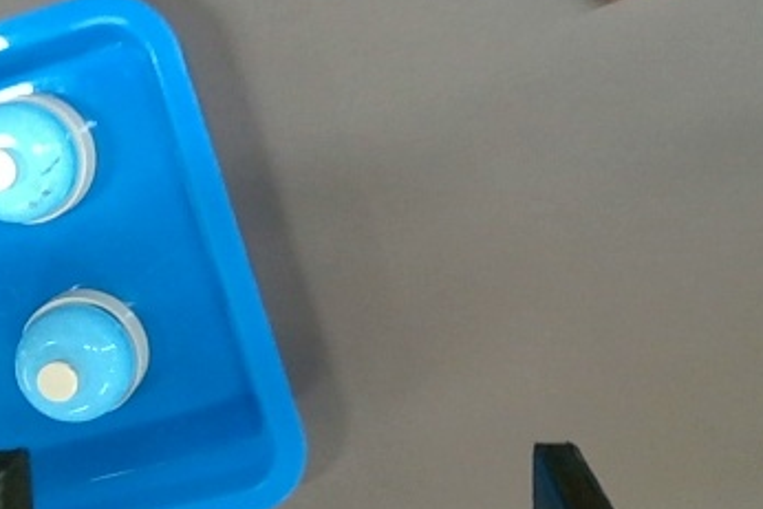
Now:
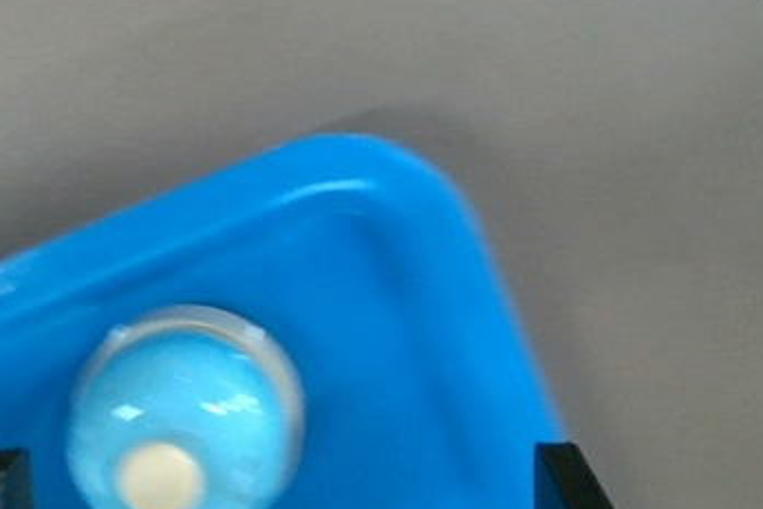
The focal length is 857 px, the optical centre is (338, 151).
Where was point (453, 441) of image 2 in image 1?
[184, 190]
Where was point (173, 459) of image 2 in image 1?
[3, 158]
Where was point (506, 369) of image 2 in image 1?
[192, 132]
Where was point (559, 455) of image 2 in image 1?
on the gripper
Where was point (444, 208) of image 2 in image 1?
[164, 37]
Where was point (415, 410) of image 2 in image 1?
[163, 169]
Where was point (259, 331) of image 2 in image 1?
[75, 111]
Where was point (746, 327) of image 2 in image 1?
[360, 140]
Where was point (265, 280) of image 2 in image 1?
[82, 82]
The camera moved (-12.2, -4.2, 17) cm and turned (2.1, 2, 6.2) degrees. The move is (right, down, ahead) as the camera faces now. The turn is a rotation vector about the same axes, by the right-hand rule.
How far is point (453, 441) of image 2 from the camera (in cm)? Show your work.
In image 1: (184, 190)
Lens distortion: small
With the camera's turn undone = (184, 190) rotated by (-2.1, -2, -6.2) degrees = (159, 240)
Disparity in x = 159 - 453 = -294 px
Pixels from centre = 159 - 338 = -179 px
Depth = (focal length · move right - pixels from centre · move ahead) / disparity = (857 · (-12.2) - (-179) · 17) / (-294) = (-10455.4 - (-3043)) / (-294) = -7412.4 / (-294) = 25.2 cm
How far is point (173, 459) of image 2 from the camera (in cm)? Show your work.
In image 1: (3, 158)
Lens distortion: small
With the camera's turn undone = (3, 158) rotated by (-2.1, -2, -6.2) degrees = (-28, 228)
Disparity in y = 228 - 459 = -231 px
Pixels from centre = 228 - 151 = 77 px
Depth = (focal length · move down - pixels from centre · move ahead) / disparity = (857 · (-4.2) - 77 · 17) / (-231) = (-3599.4 - 1309) / (-231) = -4908.4 / (-231) = 21.2 cm
